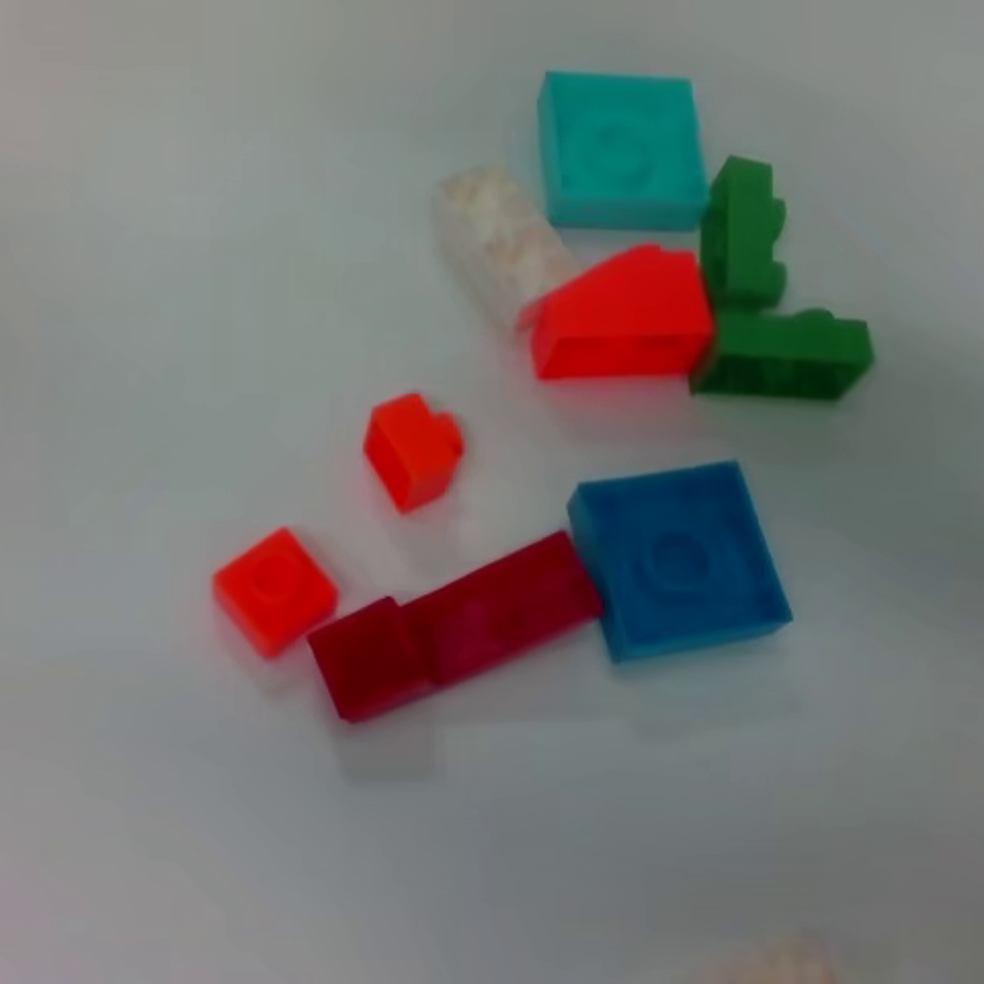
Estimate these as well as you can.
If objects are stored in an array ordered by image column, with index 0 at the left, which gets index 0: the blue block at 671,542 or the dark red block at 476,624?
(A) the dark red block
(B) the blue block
(A) the dark red block
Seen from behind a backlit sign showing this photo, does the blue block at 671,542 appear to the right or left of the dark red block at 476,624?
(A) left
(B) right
(A) left
